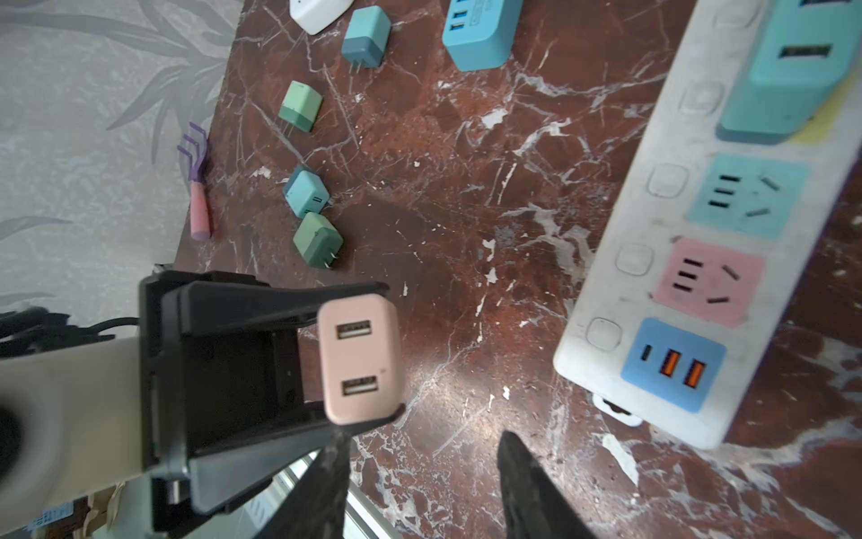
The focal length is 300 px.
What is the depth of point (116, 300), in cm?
59.8
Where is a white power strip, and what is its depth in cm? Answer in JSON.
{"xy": [606, 299], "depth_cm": 17.3}
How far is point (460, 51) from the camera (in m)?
0.251
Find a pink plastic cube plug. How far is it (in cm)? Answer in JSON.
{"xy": [360, 360], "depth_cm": 10.6}
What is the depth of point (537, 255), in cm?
22.4
